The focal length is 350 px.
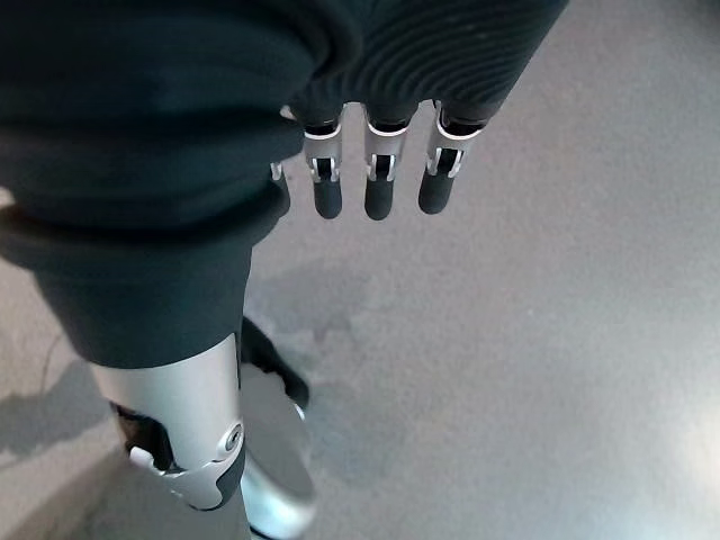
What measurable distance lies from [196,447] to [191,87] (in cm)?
9.6

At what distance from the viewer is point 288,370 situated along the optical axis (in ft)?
1.630

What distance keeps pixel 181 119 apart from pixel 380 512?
22.21 inches

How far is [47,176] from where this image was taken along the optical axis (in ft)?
0.166

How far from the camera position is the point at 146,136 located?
0.049 meters

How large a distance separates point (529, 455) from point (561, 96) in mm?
552

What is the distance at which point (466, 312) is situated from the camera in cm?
52.6

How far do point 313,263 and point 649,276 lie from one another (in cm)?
51.8

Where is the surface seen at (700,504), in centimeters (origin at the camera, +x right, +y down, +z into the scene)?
(54.7, 33.4, 52.6)

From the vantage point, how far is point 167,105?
0.048 metres

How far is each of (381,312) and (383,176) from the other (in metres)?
0.360

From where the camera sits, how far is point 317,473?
49.5 cm

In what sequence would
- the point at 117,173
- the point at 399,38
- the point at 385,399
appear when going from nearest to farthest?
the point at 117,173
the point at 399,38
the point at 385,399

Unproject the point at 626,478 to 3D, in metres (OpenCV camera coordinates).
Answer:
(0.419, 0.284, 0.521)

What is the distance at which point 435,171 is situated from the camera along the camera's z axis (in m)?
0.166

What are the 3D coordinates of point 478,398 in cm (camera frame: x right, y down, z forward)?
(19.8, 16.4, 51.7)

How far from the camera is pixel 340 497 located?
1.622 ft

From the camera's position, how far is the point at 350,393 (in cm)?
50.7

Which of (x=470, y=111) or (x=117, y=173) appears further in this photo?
(x=470, y=111)

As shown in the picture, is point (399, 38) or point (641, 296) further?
point (641, 296)

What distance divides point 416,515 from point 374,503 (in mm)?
63

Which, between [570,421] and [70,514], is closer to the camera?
[70,514]

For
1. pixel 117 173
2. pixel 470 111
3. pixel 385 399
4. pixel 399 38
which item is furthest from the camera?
pixel 385 399
